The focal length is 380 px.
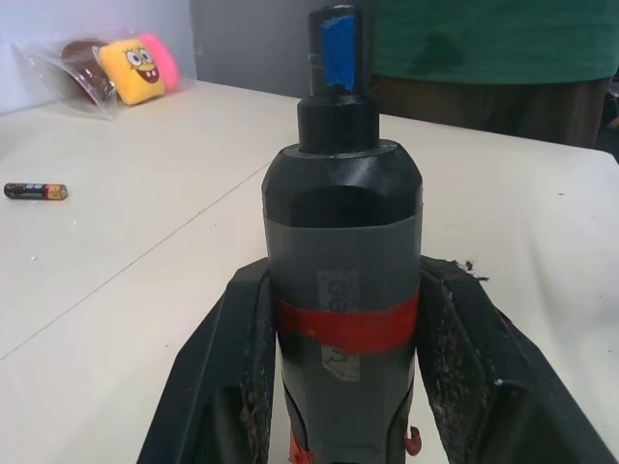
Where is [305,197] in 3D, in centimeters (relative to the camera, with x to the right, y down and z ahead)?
(-0.1, -0.6, 7.0)

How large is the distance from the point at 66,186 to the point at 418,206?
17.44 inches

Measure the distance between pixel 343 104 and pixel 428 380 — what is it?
59mm

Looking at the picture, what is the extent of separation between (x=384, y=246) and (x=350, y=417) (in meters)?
0.04

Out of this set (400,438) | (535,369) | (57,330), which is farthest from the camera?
(57,330)

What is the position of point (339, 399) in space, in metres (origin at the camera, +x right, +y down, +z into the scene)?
(0.006, 0.036, 0.082)

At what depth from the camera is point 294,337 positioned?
8.1 cm

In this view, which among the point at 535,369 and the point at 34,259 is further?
the point at 34,259

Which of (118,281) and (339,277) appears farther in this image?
(118,281)

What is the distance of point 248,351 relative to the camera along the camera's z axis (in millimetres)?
63

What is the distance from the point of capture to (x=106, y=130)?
0.53 metres

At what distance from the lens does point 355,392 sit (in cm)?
8.0

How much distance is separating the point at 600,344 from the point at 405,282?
262 millimetres

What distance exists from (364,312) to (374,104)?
0.04 m

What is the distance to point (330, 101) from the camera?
0.238 ft

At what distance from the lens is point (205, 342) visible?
66mm

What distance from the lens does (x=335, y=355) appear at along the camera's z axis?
0.08 meters

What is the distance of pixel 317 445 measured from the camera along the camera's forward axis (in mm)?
90

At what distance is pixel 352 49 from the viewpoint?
2.77 inches

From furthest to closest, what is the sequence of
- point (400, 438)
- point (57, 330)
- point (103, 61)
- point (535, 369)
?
point (103, 61) > point (57, 330) > point (400, 438) > point (535, 369)

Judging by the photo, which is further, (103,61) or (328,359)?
(103,61)

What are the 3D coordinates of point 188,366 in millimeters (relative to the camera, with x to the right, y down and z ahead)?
(-21, 23, 63)
